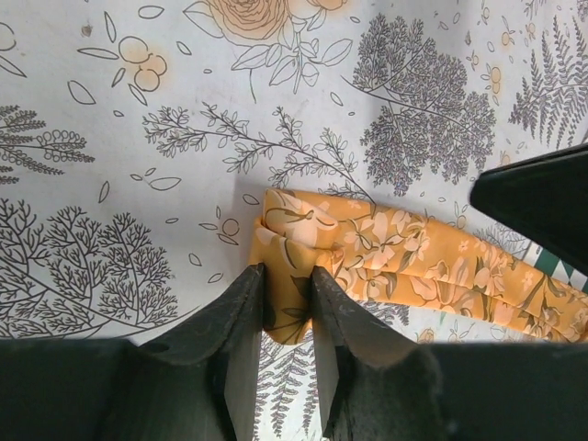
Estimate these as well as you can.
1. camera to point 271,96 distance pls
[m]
About 0.163 metres
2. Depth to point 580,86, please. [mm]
About 324 millimetres
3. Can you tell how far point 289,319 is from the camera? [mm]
About 142 millimetres
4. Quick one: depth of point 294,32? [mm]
About 164 millimetres
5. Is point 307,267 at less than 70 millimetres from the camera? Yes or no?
No
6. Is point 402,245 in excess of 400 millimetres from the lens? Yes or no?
No
